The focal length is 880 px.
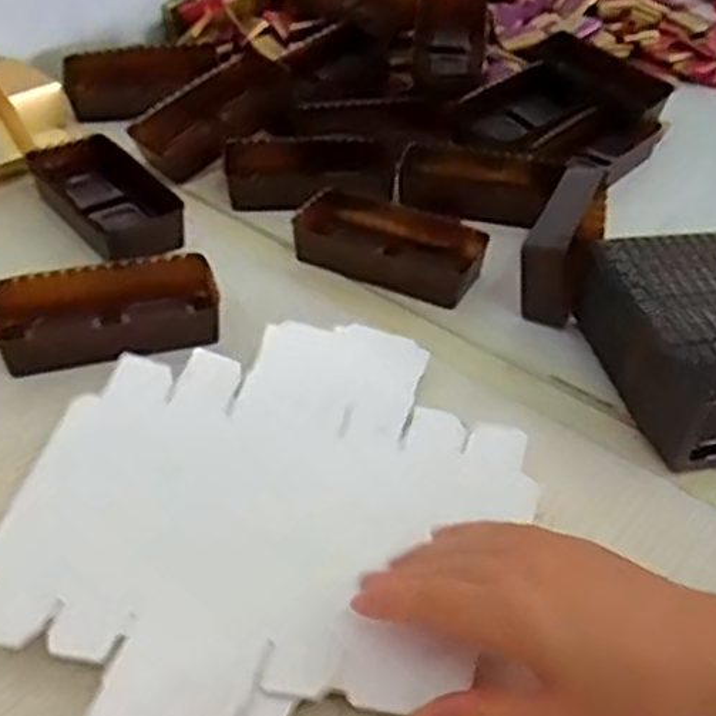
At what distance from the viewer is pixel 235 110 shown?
2.146 ft

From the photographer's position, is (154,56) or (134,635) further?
(154,56)

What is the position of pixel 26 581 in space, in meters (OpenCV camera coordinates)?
(-0.132, 0.090, 0.358)

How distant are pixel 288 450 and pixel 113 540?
0.288ft

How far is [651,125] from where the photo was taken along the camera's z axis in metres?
0.70

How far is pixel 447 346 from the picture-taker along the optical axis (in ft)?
1.65

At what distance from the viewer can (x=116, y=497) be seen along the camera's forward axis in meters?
0.39

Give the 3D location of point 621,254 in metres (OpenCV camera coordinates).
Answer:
(0.145, -0.057, 0.480)

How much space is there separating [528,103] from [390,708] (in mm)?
515

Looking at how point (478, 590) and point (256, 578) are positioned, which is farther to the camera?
point (256, 578)

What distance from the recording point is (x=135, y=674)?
0.32m

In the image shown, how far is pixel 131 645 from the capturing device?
1.098ft

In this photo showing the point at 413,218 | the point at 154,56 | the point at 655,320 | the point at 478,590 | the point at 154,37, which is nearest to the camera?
the point at 478,590

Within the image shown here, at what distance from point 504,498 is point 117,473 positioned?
0.17 meters

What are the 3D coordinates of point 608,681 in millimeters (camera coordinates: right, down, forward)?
(81, 105, 274)

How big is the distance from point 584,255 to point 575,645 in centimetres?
26.4

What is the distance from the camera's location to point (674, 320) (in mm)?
428

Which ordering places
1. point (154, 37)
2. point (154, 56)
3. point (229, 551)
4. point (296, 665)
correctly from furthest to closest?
point (154, 37), point (154, 56), point (229, 551), point (296, 665)

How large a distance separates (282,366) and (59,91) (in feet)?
1.14

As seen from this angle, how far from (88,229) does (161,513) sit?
0.24 metres

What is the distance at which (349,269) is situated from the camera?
54.6 centimetres

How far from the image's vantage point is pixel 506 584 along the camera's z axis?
29.6 centimetres
